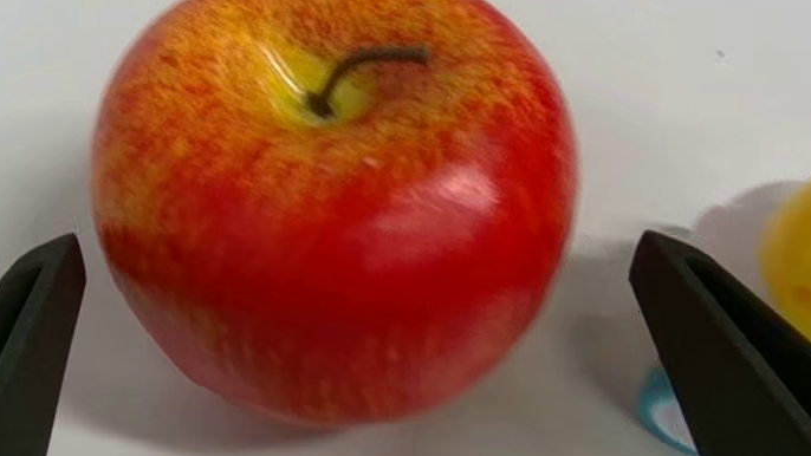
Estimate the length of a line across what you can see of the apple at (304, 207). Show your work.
Physical size ≈ 7.1 cm
Endpoints: (143, 325), (530, 44)
Size in the image = √((530 − 143)² + (325 − 44)²) = 478 px
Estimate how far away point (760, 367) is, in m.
0.09
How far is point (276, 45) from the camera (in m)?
0.11
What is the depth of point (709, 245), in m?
0.15
